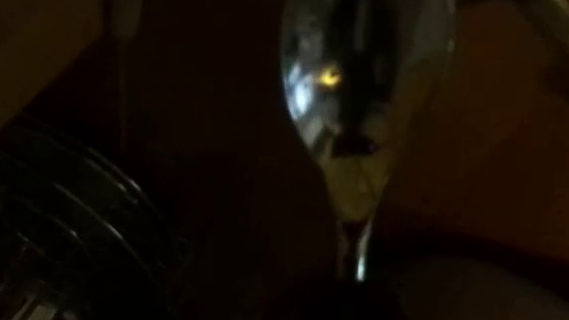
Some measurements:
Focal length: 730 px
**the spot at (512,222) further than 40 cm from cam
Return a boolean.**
False

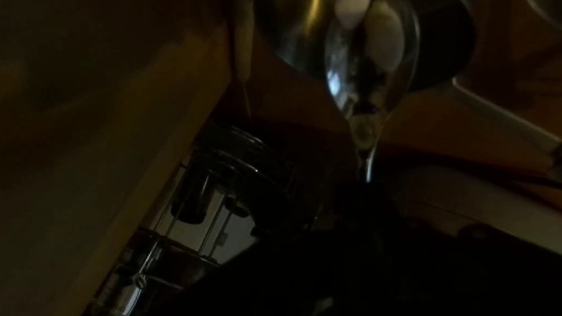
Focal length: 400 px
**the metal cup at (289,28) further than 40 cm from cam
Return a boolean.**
False

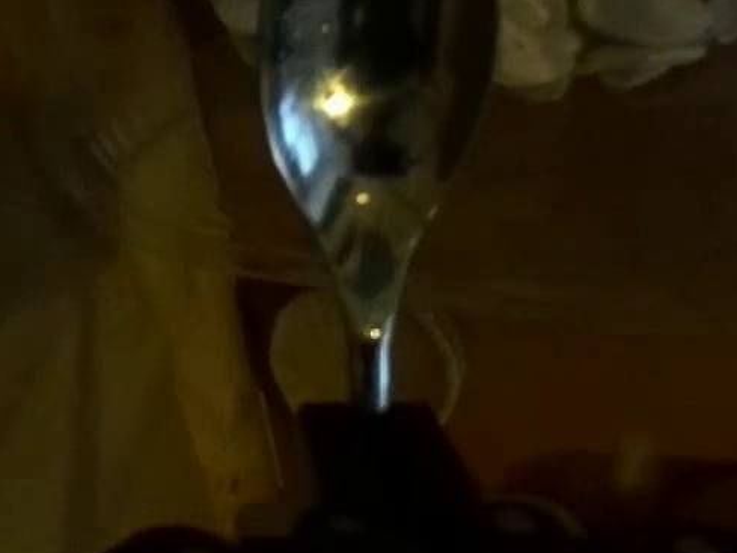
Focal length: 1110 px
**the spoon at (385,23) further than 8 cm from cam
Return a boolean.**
True

